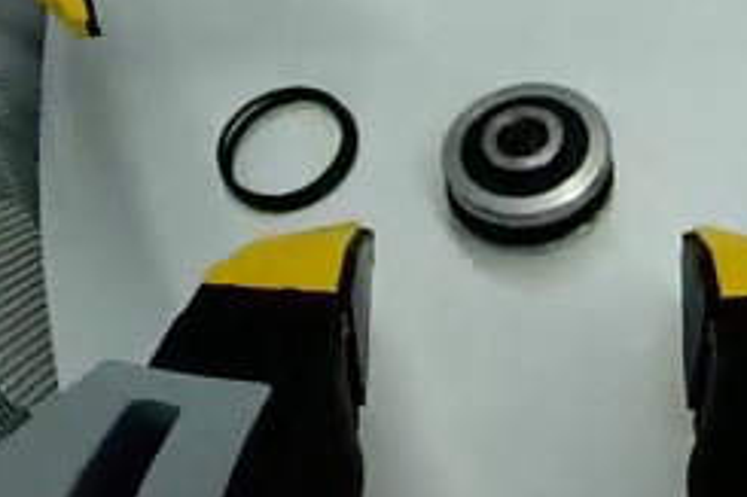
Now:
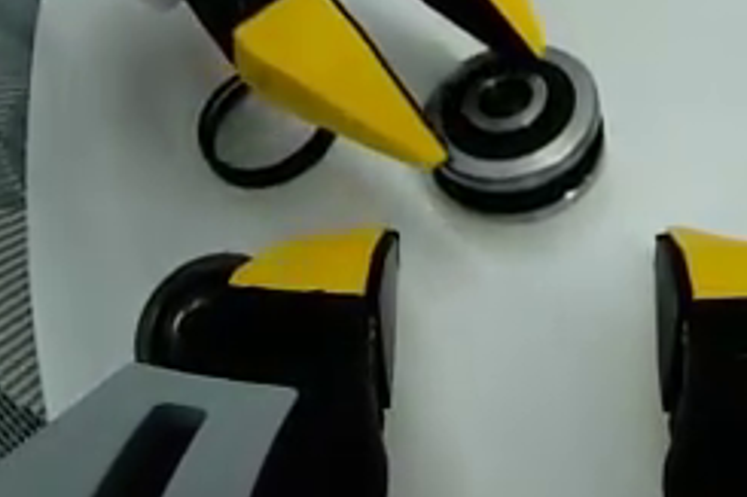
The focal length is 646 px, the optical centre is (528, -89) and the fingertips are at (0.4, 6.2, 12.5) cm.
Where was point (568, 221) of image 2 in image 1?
[579, 252]
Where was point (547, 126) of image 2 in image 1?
[561, 166]
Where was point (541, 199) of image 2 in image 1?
[553, 233]
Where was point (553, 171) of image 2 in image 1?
[566, 209]
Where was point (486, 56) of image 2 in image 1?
[502, 93]
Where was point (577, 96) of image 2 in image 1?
[591, 137]
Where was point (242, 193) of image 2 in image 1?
[260, 217]
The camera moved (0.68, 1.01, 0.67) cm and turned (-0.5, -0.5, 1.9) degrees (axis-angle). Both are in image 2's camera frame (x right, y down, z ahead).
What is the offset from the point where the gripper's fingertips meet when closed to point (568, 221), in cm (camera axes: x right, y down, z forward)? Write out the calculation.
In image 1: (579, 252)
Lens distortion: too large to triangulate
Depth ≈ 13.3 cm
Right of the camera ≈ 0.9 cm
Down from the camera ≈ 6.9 cm
Offset = (right, down, depth) − fingertips = (0.9, 6.9, 13.3) − (0.4, 6.2, 12.5) = (0.5, 0.7, 0.8) cm
Between the fingers? maybe
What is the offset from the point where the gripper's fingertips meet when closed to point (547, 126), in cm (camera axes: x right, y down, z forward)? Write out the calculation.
In image 1: (561, 166)
Lens distortion: too large to triangulate
Depth ≈ 13.5 cm
Right of the camera ≈ 0.4 cm
Down from the camera ≈ 4.7 cm
Offset = (right, down, depth) − fingertips = (0.4, 4.7, 13.5) − (0.4, 6.2, 12.5) = (0.0, -1.5, 1.0) cm
Between the fingers? maybe
